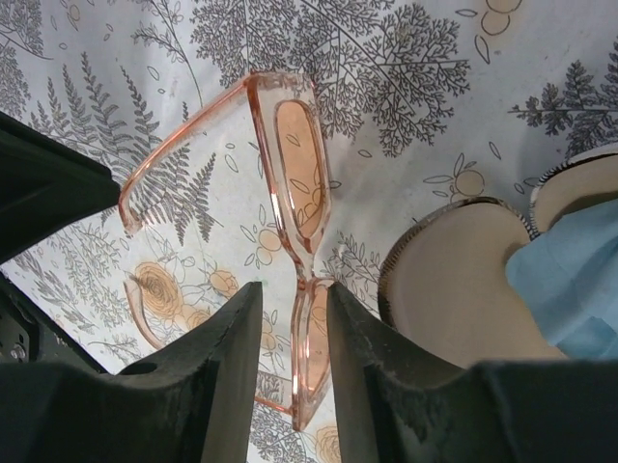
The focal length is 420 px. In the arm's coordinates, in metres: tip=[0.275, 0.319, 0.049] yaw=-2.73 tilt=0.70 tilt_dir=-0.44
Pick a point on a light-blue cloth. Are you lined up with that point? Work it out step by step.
Light-blue cloth: at (605, 275)
Spot straight below the gripper: (342, 245)
Error right in the image ≈ 0.091 m
Error up in the image ≈ 0.016 m (measured parallel to the ground, though from here the point appears below the landing spot)
Image right, in the arm's axes = (cos(yaw), sin(yaw)) = (cos(-2.73), sin(-2.73)) = (-0.916, -0.400)
Image up, in the arm's axes = (-sin(yaw), cos(yaw)) = (0.400, -0.916)
Move = error right * image right + error up * image up = 0.091 * (-0.916, -0.400) + 0.016 * (0.400, -0.916) = (-0.077, -0.051) m
Goal = tip + move = (0.275, 0.319) + (-0.077, -0.051) = (0.198, 0.268) m
Length of the move = sqrt((-0.077)^2 + (-0.051)^2) = 0.092 m
Lined up (within 0.02 m)? 0.092 >= 0.02, so no
